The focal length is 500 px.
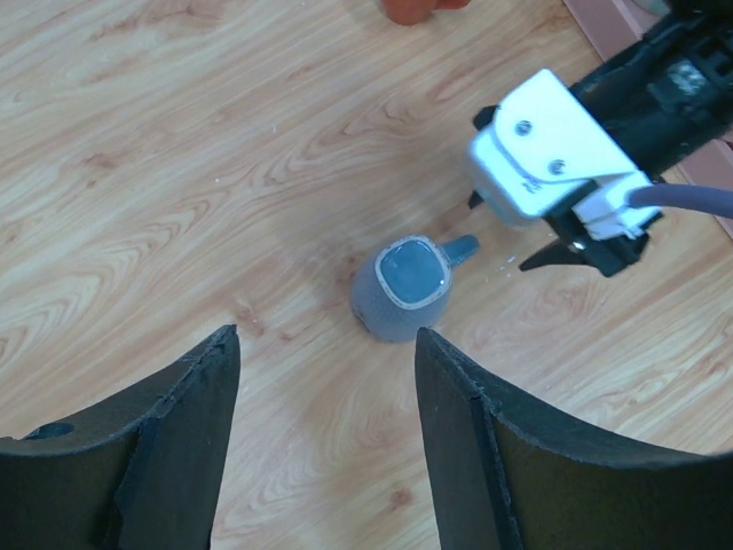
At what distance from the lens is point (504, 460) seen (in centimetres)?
7.7

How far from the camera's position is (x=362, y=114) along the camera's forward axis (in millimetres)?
418

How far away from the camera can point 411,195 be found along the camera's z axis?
0.41m

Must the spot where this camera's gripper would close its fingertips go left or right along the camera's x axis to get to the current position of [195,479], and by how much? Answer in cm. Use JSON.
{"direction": "left", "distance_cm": 2.2}

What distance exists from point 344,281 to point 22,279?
0.25 m

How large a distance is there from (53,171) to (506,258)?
1.227 feet

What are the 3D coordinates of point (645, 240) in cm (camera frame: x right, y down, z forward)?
(12.8, -1.6, 23.6)

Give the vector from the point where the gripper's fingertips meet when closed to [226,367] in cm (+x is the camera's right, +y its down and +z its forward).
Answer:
(-2.4, 0.5, -2.5)

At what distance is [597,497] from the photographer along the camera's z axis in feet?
0.17

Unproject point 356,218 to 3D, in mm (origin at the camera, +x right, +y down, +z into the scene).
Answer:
(-9, -45, 397)

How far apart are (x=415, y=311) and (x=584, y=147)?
0.448ft

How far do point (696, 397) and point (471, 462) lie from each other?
14.70 inches

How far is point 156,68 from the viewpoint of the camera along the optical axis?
16.33 inches

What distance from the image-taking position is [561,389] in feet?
1.24

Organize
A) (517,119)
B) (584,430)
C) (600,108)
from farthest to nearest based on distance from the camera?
(600,108) → (517,119) → (584,430)

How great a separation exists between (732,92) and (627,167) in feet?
0.25

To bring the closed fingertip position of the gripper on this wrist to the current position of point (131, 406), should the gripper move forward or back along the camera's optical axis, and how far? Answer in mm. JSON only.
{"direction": "back", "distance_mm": 65}

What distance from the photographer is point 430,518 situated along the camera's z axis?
13.77 inches

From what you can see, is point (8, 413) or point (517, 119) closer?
point (517, 119)

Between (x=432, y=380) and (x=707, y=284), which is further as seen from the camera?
(x=707, y=284)

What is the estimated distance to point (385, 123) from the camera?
0.42m

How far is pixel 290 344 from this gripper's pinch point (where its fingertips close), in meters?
0.23

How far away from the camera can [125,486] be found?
0.205 ft

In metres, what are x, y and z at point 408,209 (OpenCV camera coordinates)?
(0.033, -0.053, 0.402)

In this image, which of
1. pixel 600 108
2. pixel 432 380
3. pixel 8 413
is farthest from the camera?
pixel 8 413

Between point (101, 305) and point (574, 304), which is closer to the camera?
point (101, 305)

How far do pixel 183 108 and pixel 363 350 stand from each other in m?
0.25
